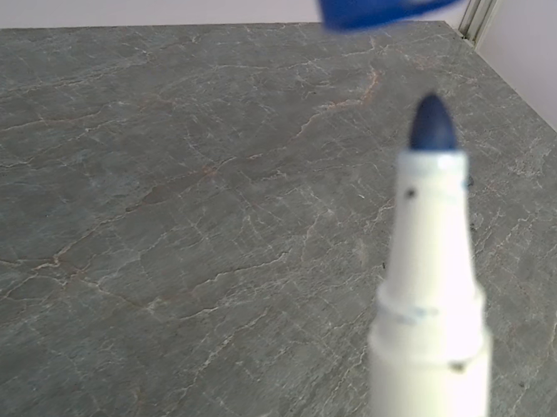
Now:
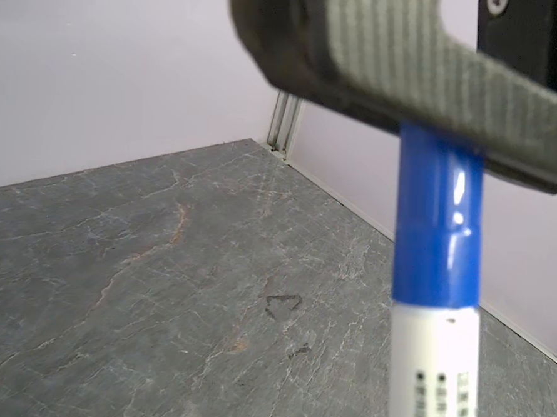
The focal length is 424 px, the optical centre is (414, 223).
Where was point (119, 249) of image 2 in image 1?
[319, 94]
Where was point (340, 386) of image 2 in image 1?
[501, 275]
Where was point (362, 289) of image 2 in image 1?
[537, 190]
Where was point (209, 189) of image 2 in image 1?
[400, 60]
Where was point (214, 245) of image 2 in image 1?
[398, 111]
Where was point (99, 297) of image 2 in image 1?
[299, 130]
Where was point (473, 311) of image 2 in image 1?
moved
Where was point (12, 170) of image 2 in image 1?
[246, 10]
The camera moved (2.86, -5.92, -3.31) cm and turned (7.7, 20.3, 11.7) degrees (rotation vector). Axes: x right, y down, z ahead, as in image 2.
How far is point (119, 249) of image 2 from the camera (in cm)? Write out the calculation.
Same point in image 1: (319, 94)
Lens distortion: small, but non-square pixels can throw off triangulation
Estimated depth ~ 44.8 cm
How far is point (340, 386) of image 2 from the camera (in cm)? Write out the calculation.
Same point in image 1: (501, 275)
Lens distortion: small, but non-square pixels can throw off triangulation
Estimated depth ~ 43.4 cm
